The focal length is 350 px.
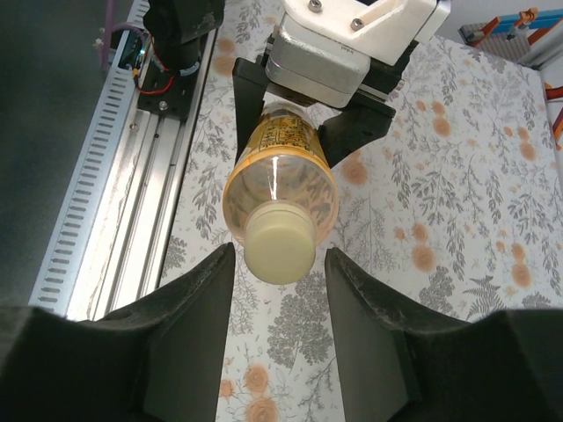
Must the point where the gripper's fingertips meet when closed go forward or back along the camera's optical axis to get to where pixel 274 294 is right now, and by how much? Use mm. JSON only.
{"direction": "forward", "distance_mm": 310}

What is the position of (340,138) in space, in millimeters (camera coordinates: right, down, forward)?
(39, -48, 234)

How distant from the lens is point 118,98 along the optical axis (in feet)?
1.59

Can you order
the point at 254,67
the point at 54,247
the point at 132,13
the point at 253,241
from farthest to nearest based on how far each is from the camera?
1. the point at 132,13
2. the point at 54,247
3. the point at 254,67
4. the point at 253,241

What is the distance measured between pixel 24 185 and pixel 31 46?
0.21 m

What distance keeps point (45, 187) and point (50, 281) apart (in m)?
0.12

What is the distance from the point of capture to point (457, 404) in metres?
0.04

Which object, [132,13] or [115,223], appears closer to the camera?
[115,223]

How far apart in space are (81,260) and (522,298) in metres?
0.67

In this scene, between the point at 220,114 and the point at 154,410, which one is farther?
the point at 220,114

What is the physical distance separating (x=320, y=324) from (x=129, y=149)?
1.149 feet

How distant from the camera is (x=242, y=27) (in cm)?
58.4

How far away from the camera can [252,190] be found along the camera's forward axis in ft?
0.55

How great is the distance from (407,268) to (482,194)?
0.22 m

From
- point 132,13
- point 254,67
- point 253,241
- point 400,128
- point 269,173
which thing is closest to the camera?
point 253,241

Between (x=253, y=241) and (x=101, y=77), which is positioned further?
(x=101, y=77)

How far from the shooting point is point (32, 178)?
0.42 meters

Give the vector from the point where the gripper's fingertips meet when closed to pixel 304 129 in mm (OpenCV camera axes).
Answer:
(15, -70, 69)

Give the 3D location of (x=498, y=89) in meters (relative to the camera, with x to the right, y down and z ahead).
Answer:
(0.454, -0.254, 0.723)

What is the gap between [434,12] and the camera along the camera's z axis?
12.8 cm

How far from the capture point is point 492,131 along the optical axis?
678mm

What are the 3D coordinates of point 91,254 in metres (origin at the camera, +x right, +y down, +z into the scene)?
(-0.230, 0.054, 0.414)

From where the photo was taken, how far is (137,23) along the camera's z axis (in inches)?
20.78

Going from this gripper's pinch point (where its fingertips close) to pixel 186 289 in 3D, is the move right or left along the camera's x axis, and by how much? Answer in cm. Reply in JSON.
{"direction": "left", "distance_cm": 2.5}

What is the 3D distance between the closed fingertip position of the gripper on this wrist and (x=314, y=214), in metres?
0.04

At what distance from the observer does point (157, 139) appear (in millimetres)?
488

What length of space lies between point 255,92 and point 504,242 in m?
0.57
